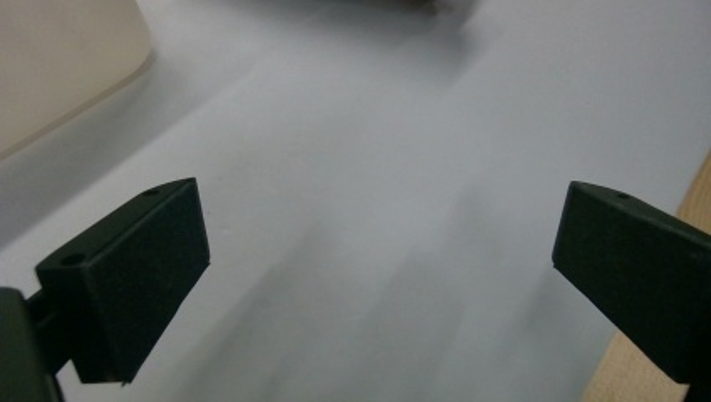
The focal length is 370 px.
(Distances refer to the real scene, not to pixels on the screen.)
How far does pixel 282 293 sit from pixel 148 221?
0.196 feet

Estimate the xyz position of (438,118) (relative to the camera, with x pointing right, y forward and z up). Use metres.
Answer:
(0.036, 0.158, 0.036)

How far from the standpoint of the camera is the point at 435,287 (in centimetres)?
12.2

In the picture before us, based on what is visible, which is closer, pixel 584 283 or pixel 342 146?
pixel 584 283

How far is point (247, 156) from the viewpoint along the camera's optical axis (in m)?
0.148

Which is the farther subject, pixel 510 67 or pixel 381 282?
pixel 510 67

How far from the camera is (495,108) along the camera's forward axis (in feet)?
0.527

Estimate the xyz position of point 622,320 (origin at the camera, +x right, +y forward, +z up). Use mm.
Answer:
(55, 75, -25)

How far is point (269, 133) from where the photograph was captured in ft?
0.505

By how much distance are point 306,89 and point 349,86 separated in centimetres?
2.0

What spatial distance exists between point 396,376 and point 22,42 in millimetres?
165

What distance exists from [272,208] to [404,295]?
0.189 feet

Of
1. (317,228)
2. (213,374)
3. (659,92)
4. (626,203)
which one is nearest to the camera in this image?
(626,203)

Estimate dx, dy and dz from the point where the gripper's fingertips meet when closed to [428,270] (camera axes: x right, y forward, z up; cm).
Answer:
(1.5, 1.4, -2.2)

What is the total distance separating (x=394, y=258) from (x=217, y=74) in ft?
0.394

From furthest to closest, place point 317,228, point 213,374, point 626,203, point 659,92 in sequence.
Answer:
point 659,92 → point 317,228 → point 213,374 → point 626,203

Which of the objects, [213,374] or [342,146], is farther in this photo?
[342,146]

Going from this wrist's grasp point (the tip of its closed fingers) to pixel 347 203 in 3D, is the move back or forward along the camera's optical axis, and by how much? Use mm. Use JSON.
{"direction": "forward", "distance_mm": 26}

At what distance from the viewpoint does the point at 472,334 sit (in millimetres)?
115

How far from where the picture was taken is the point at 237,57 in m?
0.176

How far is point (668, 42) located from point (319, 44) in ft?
0.572

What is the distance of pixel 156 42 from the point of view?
0.595 feet

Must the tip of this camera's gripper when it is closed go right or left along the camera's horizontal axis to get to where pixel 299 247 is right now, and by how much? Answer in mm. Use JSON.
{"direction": "left", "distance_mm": 30}

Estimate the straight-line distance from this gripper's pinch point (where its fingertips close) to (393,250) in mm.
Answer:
23

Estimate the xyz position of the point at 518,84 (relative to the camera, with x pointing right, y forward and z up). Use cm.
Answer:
(7.5, 16.8, 5.4)

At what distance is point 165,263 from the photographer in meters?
0.075

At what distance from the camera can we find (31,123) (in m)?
0.142
